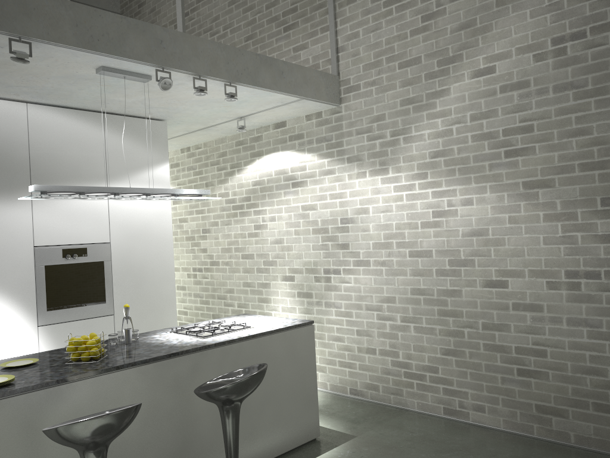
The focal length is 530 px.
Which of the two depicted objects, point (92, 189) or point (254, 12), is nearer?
point (92, 189)

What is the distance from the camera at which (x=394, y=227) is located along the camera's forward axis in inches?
197

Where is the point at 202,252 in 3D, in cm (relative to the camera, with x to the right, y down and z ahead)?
(-139, 32, 715)

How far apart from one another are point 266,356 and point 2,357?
2.27 metres

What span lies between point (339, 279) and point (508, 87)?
96.4 inches

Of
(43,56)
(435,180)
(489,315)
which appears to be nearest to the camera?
(43,56)

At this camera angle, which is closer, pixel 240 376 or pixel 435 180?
pixel 240 376

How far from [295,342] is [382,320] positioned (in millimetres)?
1233

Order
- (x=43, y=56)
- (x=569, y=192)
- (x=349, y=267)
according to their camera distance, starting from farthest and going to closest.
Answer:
(x=349, y=267) → (x=569, y=192) → (x=43, y=56)

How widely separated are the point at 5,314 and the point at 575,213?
4629 mm

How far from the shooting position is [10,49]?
10.5ft

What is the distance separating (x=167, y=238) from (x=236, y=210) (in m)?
1.24

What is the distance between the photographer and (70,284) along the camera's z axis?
15.9ft

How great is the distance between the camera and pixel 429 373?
15.7ft

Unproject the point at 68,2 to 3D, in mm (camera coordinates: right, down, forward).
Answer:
(-1539, -1469, 3433)

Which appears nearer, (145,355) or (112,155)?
(145,355)

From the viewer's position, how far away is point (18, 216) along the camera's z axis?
455 centimetres

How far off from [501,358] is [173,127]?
166 inches

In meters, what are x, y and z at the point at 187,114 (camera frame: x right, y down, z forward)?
(-1.21, -1.18, 5.47)

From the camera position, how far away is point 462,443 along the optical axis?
412 centimetres

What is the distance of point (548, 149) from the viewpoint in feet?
13.2

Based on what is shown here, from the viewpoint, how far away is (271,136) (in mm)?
6137

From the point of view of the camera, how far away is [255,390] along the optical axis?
3907 millimetres
